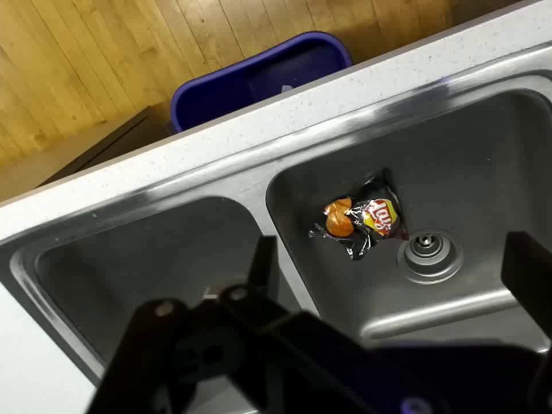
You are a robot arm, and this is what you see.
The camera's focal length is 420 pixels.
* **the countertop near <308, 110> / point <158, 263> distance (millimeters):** 444
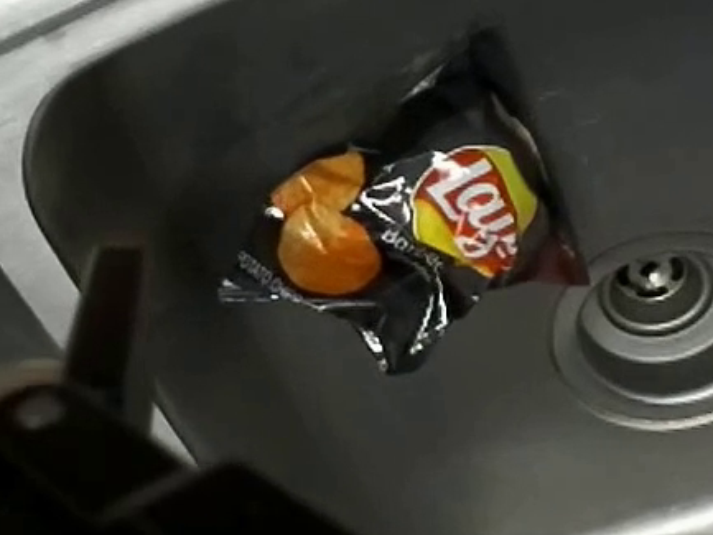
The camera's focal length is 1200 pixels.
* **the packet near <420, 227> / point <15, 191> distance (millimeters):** 173
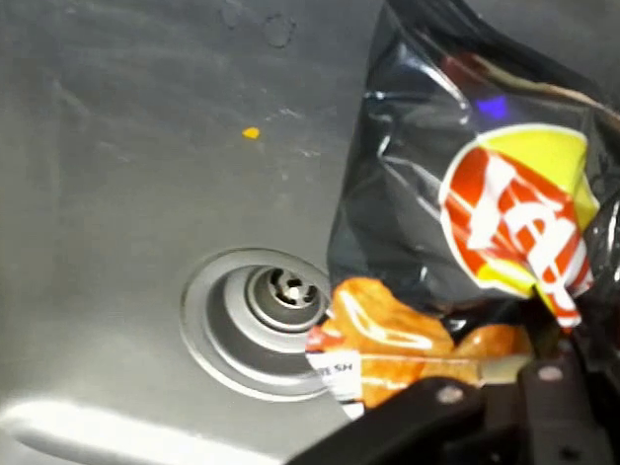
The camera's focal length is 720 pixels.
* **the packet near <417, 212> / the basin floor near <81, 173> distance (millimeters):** 319
